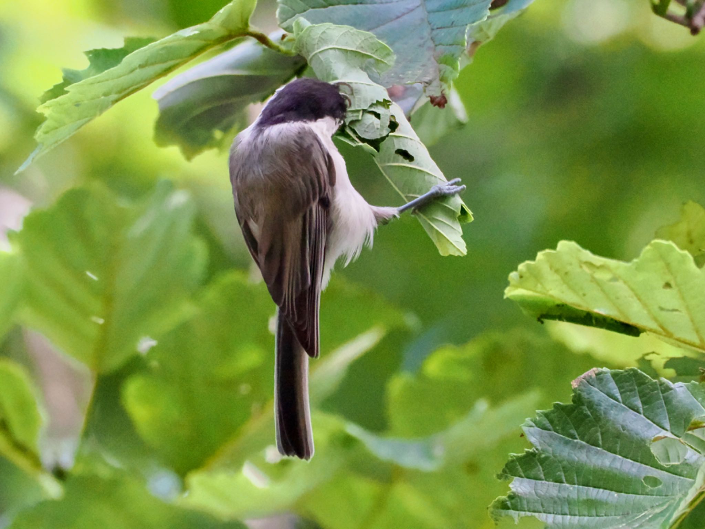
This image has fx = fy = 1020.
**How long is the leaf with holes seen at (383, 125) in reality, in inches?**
Roughly 2.9in

